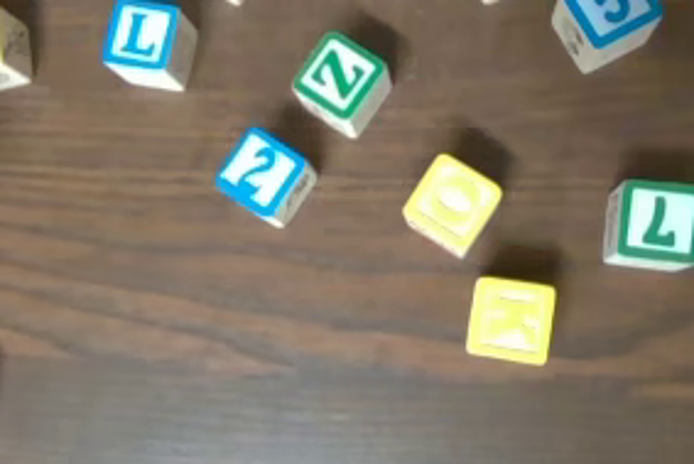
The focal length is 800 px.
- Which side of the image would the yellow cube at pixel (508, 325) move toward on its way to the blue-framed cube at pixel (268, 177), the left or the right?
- left
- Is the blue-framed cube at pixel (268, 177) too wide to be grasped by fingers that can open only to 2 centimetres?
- yes
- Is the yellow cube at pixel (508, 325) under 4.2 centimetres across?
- yes
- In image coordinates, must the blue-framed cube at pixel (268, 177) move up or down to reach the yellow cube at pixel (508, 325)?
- down
